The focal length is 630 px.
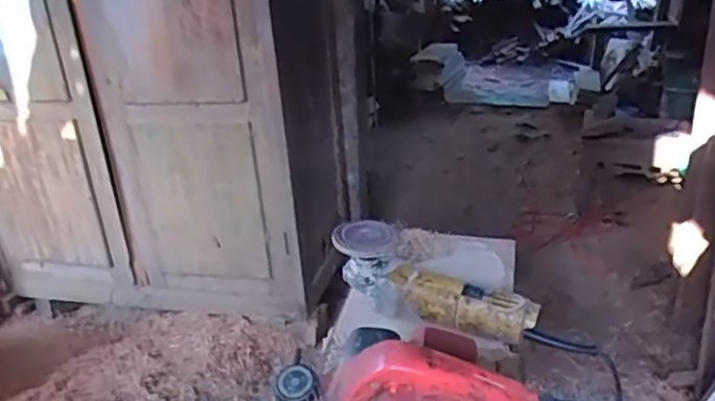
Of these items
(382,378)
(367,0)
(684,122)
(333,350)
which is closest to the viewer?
(382,378)

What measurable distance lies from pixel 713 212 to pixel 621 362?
47.3cm

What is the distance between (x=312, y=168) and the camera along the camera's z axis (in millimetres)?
1760

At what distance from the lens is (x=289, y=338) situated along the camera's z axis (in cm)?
171.8

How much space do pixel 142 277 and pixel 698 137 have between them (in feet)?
5.45

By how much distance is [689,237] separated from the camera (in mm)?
1862

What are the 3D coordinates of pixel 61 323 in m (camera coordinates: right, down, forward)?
(-0.984, 0.408, 2.080)

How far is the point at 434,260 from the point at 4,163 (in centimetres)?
149.4

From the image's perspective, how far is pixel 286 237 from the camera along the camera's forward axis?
5.422 feet

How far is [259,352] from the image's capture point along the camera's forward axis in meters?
1.67

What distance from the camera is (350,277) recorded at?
2.958 feet

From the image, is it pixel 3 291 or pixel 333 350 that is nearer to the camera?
pixel 333 350

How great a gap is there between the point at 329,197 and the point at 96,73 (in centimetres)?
73.9

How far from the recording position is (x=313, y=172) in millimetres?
1772

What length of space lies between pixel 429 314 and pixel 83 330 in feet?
4.92

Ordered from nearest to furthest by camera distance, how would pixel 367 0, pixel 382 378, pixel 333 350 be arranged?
1. pixel 382 378
2. pixel 333 350
3. pixel 367 0

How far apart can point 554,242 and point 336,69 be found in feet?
4.02

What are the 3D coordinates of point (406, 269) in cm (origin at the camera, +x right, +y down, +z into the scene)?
(6.8, 9.7, 87.5)

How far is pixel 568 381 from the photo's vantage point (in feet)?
5.31

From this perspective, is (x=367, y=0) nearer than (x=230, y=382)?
No

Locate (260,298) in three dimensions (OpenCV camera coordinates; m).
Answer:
(-0.264, 0.266, 1.708)

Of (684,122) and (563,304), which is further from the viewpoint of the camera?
(684,122)

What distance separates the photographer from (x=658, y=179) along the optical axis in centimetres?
267.2
